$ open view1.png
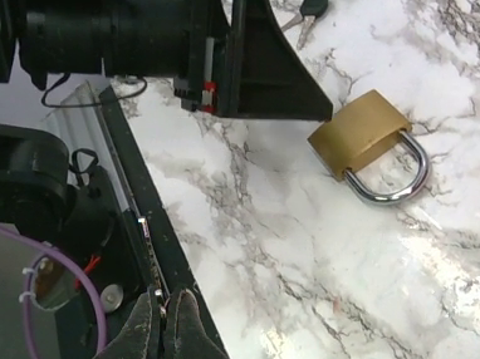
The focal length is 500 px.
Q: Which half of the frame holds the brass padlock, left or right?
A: right
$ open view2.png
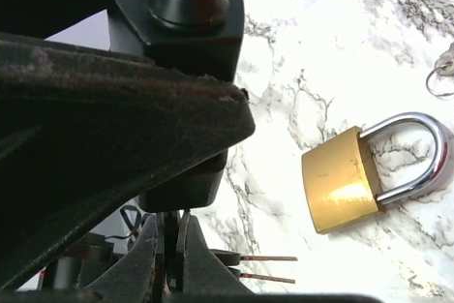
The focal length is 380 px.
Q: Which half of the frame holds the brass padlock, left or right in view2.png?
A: right
